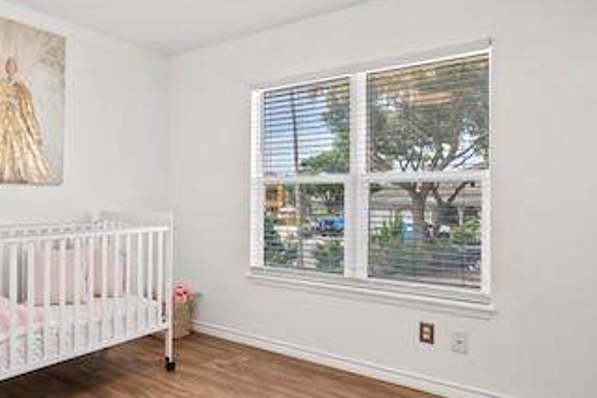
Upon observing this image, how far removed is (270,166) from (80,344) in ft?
5.53

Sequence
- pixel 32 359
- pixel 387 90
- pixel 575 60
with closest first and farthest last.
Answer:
pixel 32 359 < pixel 575 60 < pixel 387 90

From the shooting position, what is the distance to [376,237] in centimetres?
287

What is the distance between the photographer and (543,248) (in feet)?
7.96

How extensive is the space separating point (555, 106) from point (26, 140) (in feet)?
9.09

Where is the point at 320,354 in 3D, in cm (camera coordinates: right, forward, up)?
(10, 295, -97)

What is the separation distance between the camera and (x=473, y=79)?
8.59 ft

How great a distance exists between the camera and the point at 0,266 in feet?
7.89

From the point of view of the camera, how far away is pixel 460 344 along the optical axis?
2.56 m

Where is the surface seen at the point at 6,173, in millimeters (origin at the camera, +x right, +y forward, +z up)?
(-1709, 2445, 148)

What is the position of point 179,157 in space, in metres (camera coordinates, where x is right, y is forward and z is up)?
(-0.97, 3.59, 0.33)

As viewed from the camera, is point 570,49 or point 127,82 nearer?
point 570,49

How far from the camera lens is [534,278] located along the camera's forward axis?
2.44m

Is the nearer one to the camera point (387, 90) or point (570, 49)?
point (570, 49)

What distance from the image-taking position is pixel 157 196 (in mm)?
3552

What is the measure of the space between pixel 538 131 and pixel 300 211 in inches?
53.2

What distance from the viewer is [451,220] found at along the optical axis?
2.66 m

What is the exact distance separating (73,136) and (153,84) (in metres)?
0.87

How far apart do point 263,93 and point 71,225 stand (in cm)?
156

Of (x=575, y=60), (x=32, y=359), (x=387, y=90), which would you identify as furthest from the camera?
(x=387, y=90)

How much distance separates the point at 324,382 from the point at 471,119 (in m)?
1.61

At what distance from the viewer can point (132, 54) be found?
334cm

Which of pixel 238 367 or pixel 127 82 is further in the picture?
pixel 127 82
